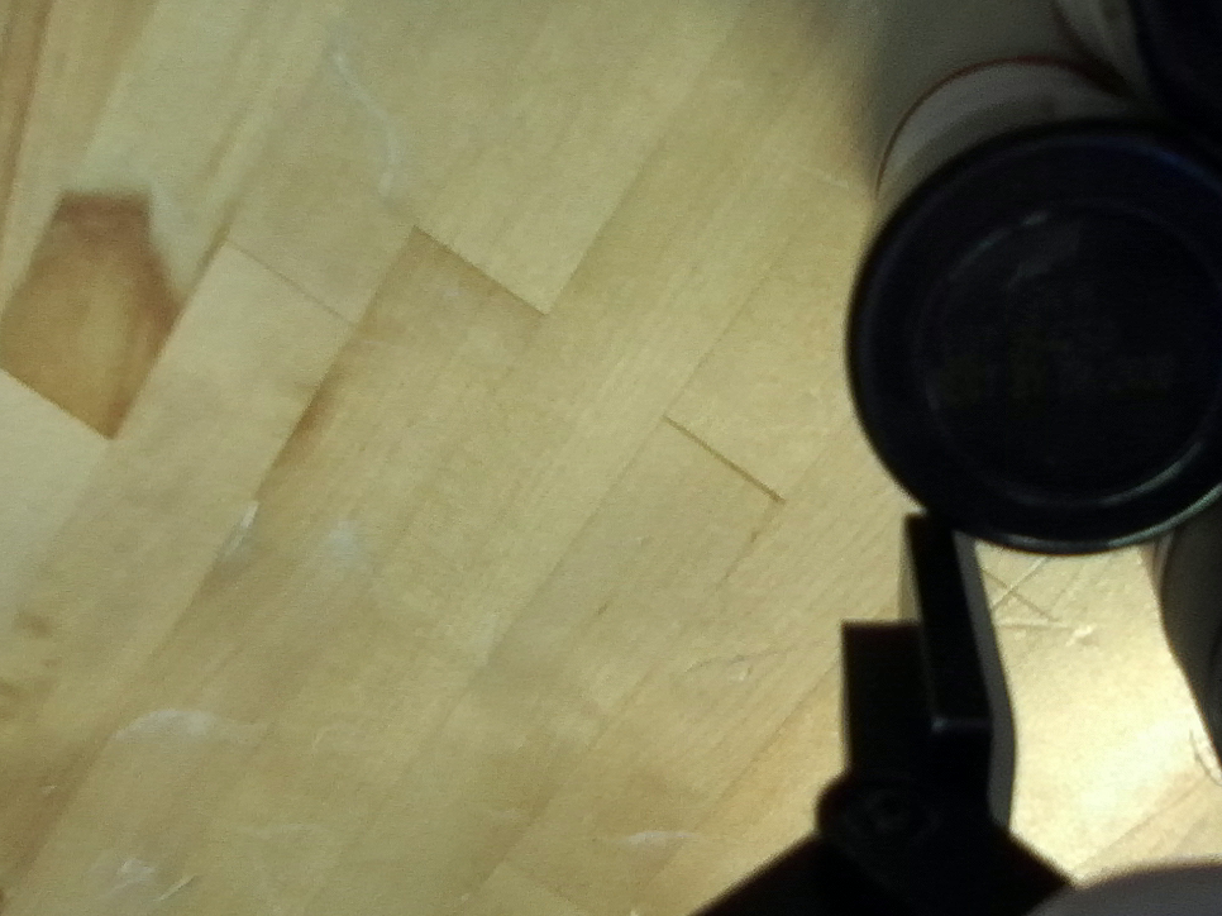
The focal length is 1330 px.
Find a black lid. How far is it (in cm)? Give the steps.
Pixel: (1077, 305)
Edge pixels: (921, 501), (1214, 173)
Size in the image = sqrt((1214 - 921)^2 + (501 - 173)^2) = 440 px
Physical size: about 4.2 cm
Distance = focal length * physical size / size in the image = 1330 * 4.2 / 440 = 12.7 cm
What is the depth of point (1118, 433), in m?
0.131
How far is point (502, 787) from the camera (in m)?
0.284
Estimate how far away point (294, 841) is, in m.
0.294
